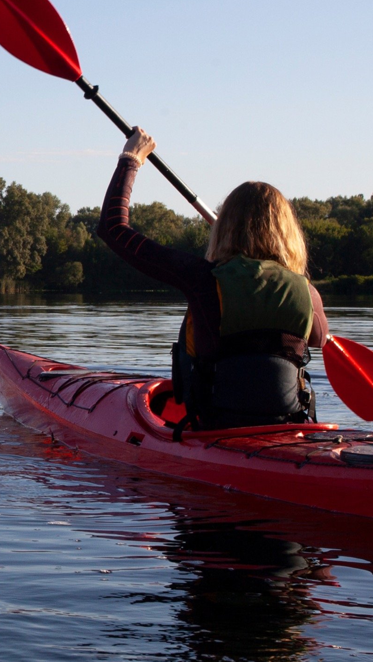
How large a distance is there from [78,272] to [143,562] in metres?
68.9

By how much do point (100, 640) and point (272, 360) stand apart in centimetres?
223

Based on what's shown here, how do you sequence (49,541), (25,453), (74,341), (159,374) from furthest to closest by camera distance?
(74,341)
(159,374)
(25,453)
(49,541)

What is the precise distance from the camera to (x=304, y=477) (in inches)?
185

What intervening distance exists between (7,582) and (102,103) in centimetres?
383

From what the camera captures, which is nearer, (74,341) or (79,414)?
(79,414)

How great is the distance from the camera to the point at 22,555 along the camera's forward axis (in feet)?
12.8

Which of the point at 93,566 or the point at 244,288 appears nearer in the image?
the point at 93,566

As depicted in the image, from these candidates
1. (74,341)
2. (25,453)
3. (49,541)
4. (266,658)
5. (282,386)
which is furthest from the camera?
(74,341)

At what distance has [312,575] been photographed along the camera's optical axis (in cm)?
370

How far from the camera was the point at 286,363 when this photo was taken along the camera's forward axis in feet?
16.0

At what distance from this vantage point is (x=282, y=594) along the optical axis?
3.39 metres

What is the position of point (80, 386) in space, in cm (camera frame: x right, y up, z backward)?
(-77, -40, -727)

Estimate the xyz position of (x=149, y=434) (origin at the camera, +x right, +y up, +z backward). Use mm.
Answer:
(-214, -606, -5821)

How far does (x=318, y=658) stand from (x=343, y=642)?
191mm

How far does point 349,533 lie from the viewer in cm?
438

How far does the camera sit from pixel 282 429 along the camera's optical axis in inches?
200

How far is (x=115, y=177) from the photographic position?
215 inches

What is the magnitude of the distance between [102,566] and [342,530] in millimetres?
1209

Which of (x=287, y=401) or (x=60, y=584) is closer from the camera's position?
(x=60, y=584)

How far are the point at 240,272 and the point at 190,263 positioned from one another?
242 millimetres

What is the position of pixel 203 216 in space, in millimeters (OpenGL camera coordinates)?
(106, 711, -6230)

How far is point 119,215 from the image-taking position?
5.16 metres
